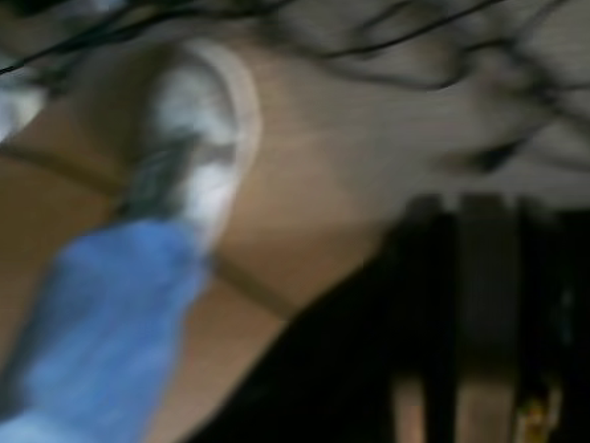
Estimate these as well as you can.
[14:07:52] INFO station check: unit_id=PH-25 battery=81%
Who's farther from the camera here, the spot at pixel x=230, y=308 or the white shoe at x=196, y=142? spot at pixel x=230, y=308
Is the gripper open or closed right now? Can't tell, too dark and blurry
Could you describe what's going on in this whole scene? This is a blurry view looking down at a floor, with someone's leg in blue trousers and a whitish shoe on the left. Tangled black cables run across the top, and large dark shapes fill the lower right. The floor looks brownish on the left and greyer toward the upper right.
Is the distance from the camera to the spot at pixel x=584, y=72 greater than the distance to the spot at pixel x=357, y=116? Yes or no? no
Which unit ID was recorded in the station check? PH-25
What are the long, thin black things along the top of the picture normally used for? Carrying power or signals
